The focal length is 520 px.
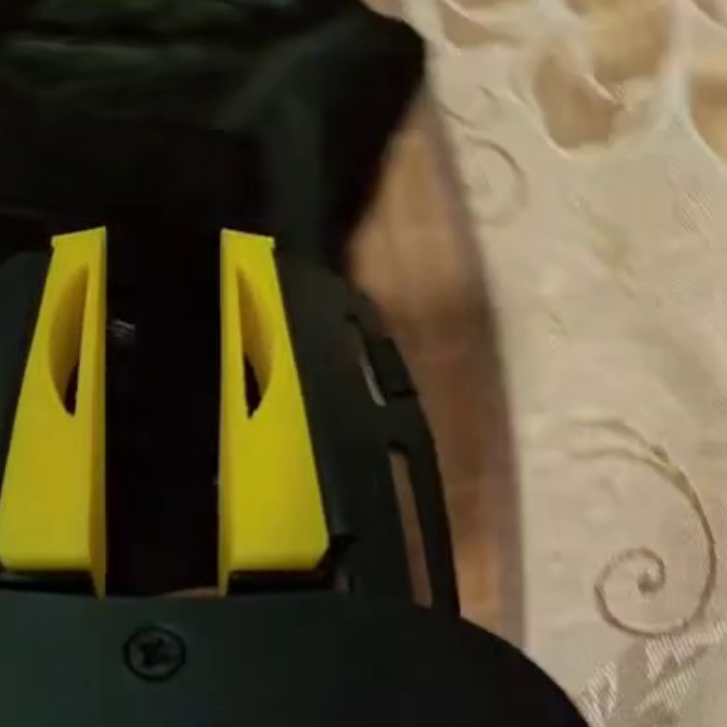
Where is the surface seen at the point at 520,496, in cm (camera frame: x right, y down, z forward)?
(8.8, 7.2, 28.4)

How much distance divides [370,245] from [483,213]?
6.7 centimetres

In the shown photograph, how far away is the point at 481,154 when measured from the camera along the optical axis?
0.29 metres

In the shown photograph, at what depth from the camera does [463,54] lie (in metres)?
0.28

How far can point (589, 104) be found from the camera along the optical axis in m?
0.27

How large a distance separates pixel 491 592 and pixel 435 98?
0.907 feet

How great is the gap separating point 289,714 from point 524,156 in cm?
29.6

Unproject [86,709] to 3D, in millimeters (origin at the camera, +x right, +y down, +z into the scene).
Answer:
(-24, 36, 41)

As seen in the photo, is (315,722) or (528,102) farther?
(528,102)

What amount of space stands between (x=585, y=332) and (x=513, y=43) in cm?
17.1

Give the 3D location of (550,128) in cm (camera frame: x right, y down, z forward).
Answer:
(11.6, -12.6, 28.1)

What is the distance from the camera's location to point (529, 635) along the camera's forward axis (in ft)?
0.93

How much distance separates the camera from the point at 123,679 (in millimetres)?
45

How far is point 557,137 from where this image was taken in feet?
0.92

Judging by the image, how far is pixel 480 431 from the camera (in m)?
0.28

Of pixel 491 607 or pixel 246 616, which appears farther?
pixel 491 607

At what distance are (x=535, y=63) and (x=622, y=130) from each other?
64 millimetres

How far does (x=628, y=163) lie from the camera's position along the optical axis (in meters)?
0.27

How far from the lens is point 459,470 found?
27.9 centimetres

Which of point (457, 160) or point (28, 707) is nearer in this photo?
point (28, 707)

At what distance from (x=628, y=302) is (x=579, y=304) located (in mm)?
28
